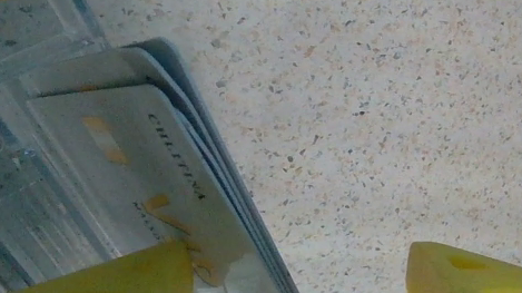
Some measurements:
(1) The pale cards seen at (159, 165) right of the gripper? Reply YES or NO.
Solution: NO.
